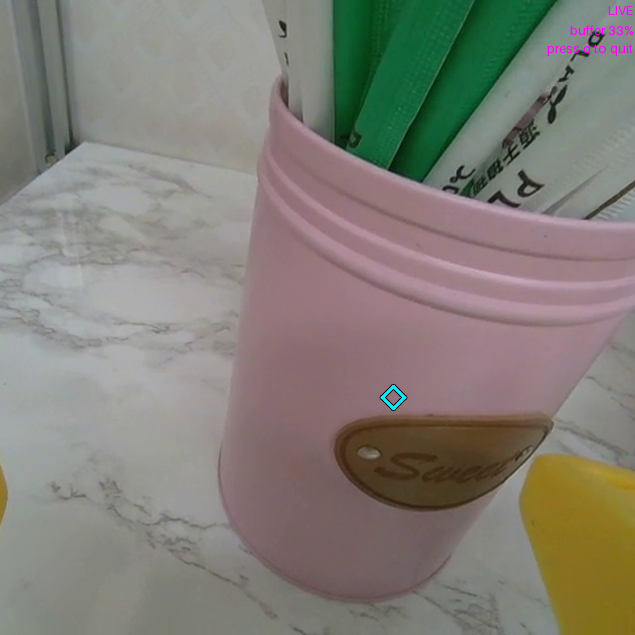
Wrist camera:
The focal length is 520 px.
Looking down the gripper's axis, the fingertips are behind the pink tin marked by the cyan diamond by 1.1 inches.
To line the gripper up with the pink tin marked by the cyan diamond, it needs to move 1.2 inches to the right.
